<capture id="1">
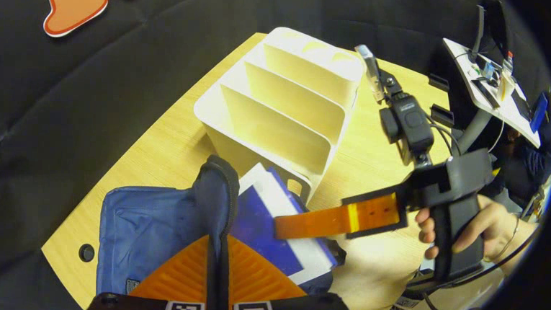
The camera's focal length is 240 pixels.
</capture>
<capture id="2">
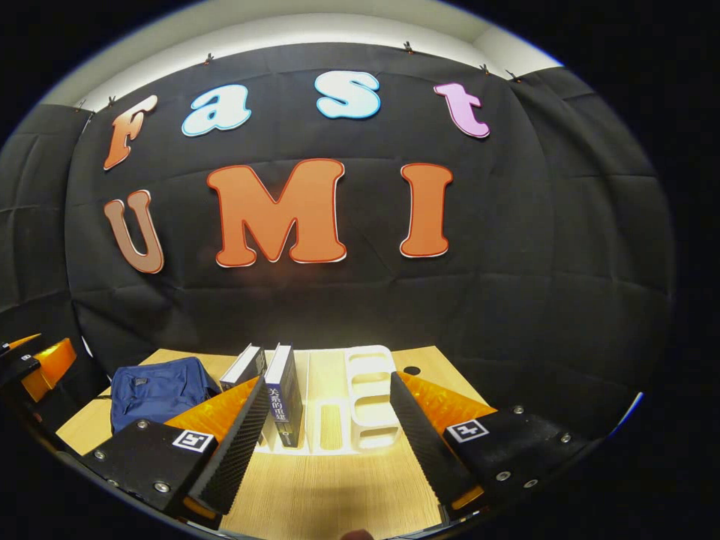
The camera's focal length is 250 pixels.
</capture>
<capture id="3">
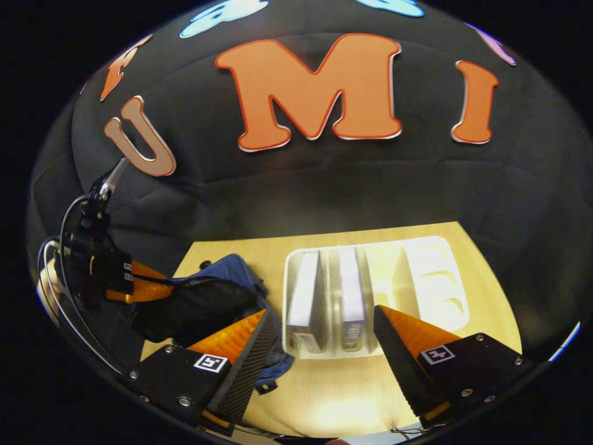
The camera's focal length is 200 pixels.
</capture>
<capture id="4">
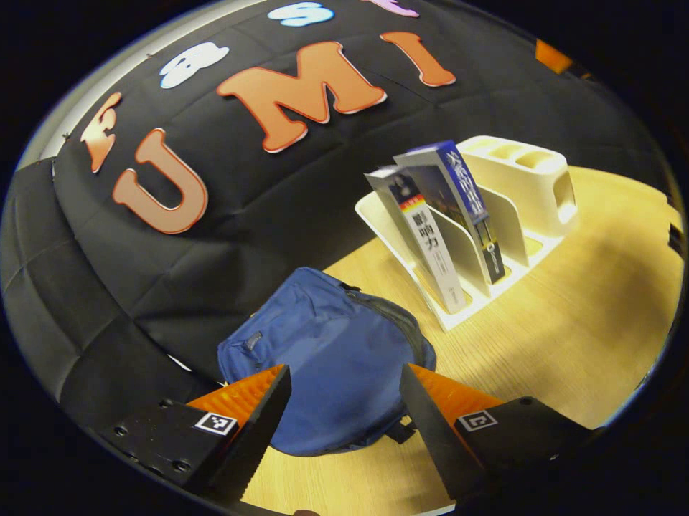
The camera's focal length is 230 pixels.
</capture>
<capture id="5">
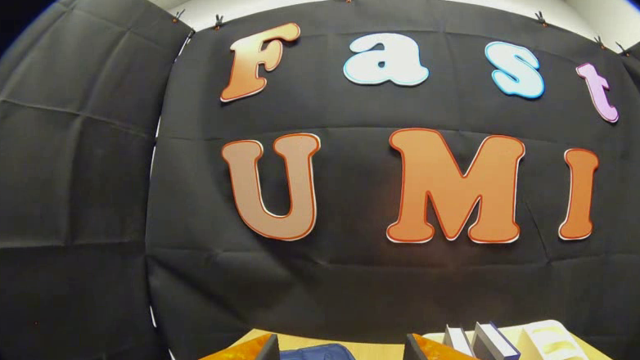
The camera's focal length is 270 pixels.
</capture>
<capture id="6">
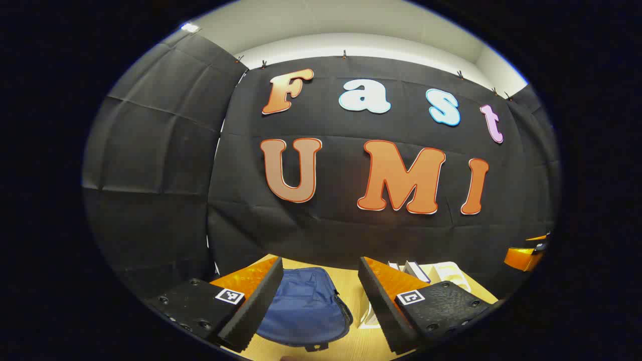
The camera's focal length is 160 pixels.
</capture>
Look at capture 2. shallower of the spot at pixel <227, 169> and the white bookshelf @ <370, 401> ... white bookshelf @ <370, 401>
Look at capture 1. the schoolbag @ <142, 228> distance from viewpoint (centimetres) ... 33.9
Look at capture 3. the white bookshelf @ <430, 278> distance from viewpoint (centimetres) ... 32.6
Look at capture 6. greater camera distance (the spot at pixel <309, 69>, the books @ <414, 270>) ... spot at pixel <309, 69>
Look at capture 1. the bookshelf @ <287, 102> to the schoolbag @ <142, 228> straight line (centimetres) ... 40.3
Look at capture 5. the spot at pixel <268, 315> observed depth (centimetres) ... 75.3
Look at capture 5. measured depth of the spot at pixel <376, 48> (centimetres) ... 66.3
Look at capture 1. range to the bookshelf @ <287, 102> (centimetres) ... 47.7
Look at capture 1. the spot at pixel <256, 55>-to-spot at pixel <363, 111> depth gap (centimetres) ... 10.2
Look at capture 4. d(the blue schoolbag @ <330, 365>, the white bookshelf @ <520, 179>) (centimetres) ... 44.4
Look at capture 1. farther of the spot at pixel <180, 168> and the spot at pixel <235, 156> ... spot at pixel <180, 168>
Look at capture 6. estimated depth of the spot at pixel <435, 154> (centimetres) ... 54.2
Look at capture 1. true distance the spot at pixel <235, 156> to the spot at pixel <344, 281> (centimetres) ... 35.0
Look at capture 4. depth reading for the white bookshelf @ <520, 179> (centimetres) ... 27.2
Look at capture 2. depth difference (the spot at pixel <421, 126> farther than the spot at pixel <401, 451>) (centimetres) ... 20.7
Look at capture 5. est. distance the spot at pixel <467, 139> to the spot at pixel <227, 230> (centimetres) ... 73.9
